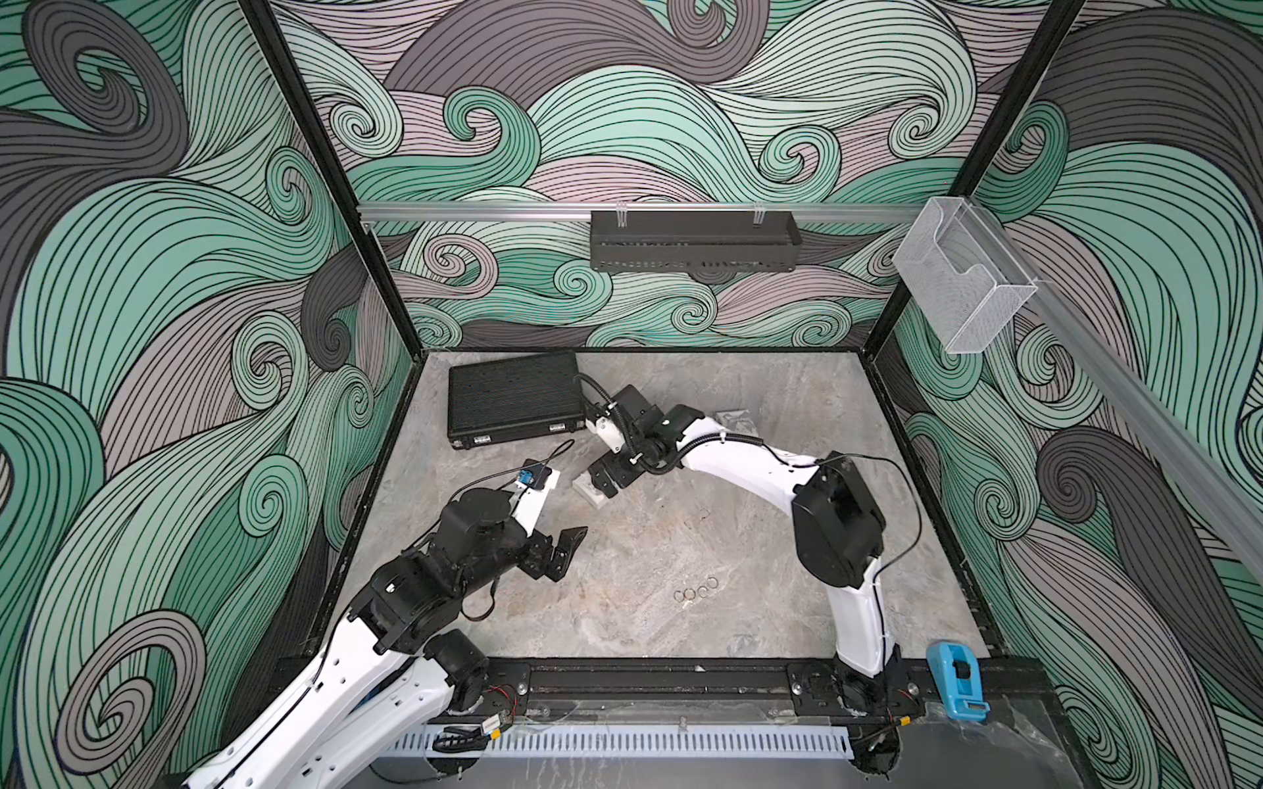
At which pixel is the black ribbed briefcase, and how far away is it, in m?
(490, 404), 1.050 m
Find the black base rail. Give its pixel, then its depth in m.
(813, 682), 0.748 m
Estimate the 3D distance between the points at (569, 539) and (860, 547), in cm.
34.2
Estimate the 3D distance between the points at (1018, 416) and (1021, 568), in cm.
25.9
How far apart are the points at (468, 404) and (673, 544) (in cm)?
52.6
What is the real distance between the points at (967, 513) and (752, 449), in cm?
65.2
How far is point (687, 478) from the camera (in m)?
1.00
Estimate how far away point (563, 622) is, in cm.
81.8
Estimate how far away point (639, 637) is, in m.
0.80
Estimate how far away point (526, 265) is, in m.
1.10
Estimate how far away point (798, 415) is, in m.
1.10
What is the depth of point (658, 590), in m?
0.85
